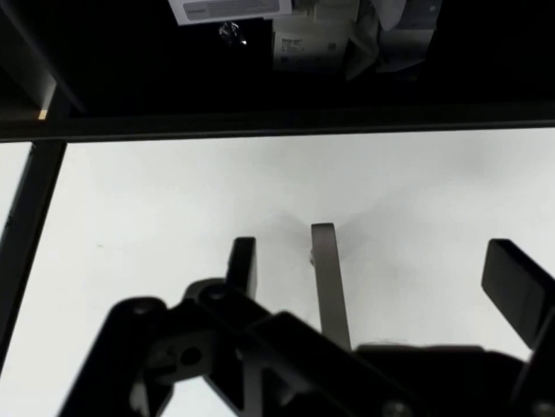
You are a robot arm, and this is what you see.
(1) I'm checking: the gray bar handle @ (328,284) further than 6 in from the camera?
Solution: yep
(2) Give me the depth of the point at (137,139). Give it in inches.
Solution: around 11.3 in
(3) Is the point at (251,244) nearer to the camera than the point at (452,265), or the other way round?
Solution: the point at (251,244)
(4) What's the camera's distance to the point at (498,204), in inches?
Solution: around 9.4 in
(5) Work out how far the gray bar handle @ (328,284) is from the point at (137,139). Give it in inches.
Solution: around 6.4 in
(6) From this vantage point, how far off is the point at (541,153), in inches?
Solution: around 9.8 in
